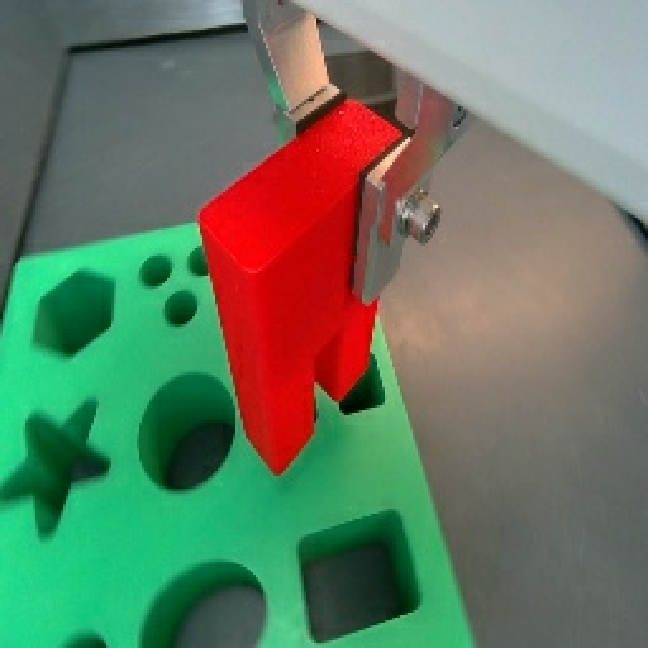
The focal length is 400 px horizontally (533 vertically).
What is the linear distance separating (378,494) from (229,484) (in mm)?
75

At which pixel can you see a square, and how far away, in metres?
(353, 573), 0.228 metres

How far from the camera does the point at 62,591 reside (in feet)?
0.586

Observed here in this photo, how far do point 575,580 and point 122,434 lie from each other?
262 mm

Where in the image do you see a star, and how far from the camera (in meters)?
(44, 467), 0.219 meters

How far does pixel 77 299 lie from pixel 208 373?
0.378 feet

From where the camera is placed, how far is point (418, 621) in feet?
0.571

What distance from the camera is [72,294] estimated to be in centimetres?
26.6

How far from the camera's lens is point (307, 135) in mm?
130

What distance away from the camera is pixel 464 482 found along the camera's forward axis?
0.823 ft

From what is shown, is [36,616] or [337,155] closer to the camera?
[337,155]

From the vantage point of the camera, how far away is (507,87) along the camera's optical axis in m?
0.066

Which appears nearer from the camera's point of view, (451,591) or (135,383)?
(451,591)

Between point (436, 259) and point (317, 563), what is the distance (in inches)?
8.03

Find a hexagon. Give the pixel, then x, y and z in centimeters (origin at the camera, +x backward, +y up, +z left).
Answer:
(74, 315), at (-27.4, 0.6, 16.8)

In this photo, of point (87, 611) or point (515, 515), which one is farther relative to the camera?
point (515, 515)

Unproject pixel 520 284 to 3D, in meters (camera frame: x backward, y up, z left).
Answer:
(-0.320, 0.026, -0.165)

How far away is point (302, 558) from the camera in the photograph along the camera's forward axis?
21.0 centimetres

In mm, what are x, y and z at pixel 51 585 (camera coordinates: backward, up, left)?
(-180, -89, 121)

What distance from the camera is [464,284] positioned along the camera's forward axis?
1.050ft
